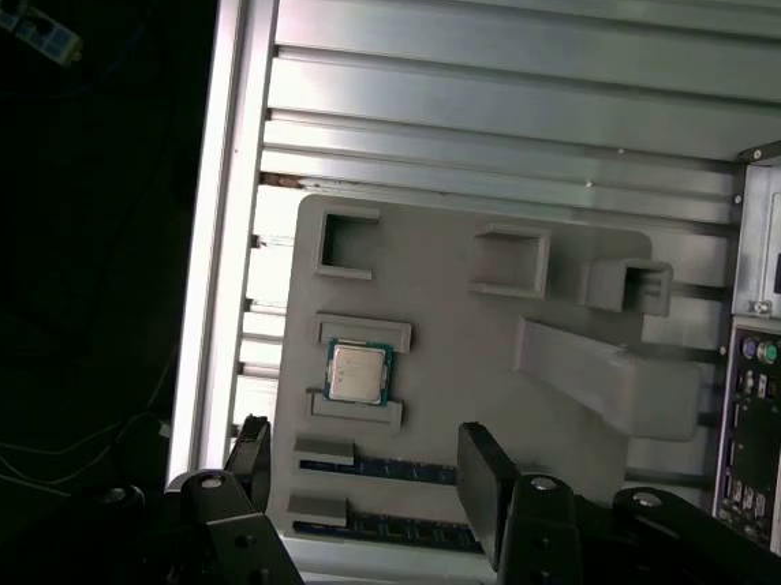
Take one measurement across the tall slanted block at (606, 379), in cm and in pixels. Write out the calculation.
True size ≈ 2.8 cm
Endpoints: (597, 415), (615, 345)
Size in pixels = √((615 − 597)² + (415 − 345)²) = 72 px
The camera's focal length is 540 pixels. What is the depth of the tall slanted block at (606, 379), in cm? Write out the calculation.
Depth = focal length × true size / size in pixels = 540 × 2.8 / 72 = 21.0 cm
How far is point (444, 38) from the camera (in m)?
0.335
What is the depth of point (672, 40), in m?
0.333
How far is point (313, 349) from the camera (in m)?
0.329
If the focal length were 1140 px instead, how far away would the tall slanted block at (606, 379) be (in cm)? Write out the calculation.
Depth = focal length × true size / size in pixels = 1140 × 2.8 / 72 = 44.3 cm
